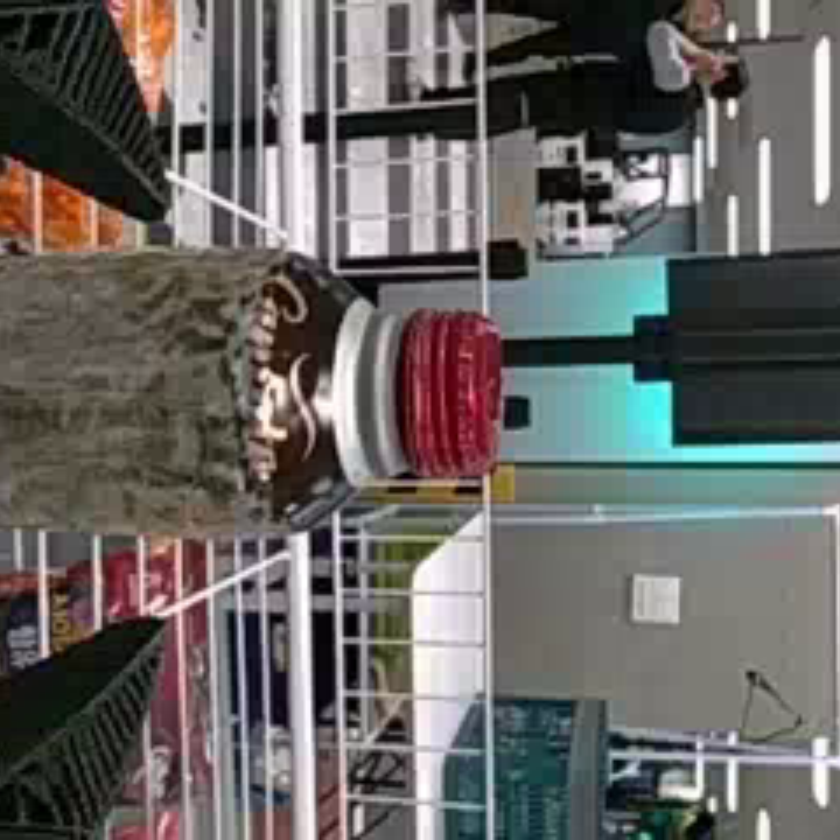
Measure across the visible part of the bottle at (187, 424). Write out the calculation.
True size ≈ 6.0 cm
Edge pixels: (187, 250), (187, 533)
Apparent size = 533 - 250 = 283 px
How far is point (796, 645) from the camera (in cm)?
187.9
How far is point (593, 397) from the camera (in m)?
2.059
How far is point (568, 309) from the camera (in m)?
2.067
